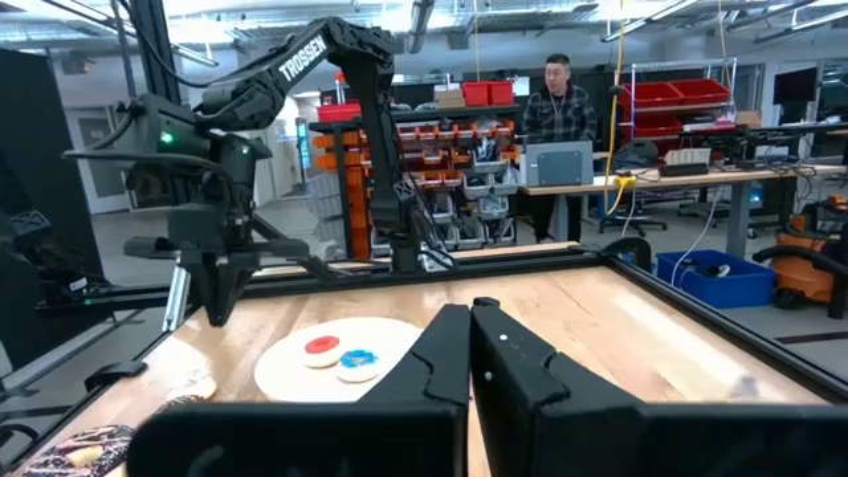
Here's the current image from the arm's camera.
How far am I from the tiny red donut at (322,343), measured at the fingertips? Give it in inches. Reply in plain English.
Close to 17.3 inches.
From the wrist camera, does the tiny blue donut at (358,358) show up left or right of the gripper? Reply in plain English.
That's left.
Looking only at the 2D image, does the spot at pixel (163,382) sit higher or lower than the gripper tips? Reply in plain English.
In the 2D image, the spot at pixel (163,382) appears lower than the gripper tips.
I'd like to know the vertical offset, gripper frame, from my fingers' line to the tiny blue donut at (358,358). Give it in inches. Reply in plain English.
Jog 9.4 inches down.
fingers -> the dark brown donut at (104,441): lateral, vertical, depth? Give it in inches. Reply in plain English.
Go 11.1 inches to the left, 9.0 inches down and 7.0 inches forward.
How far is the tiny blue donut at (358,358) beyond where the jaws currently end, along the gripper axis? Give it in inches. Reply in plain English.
About 12.2 inches.
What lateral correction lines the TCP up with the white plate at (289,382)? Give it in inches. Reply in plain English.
Close to 6.0 inches to the left.
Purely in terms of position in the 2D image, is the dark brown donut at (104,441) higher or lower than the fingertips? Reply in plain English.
The dark brown donut at (104,441) is lower in the 2D image.
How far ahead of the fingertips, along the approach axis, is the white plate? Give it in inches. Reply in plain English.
10.6 inches along the approach axis.
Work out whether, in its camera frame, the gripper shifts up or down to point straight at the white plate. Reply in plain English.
Move down in the image.
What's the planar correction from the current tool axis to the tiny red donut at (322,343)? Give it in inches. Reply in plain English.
To center the tiny red donut at (322,343) on the tool axis, the gripper moves 5.3 inches to the left and 9.5 inches down.
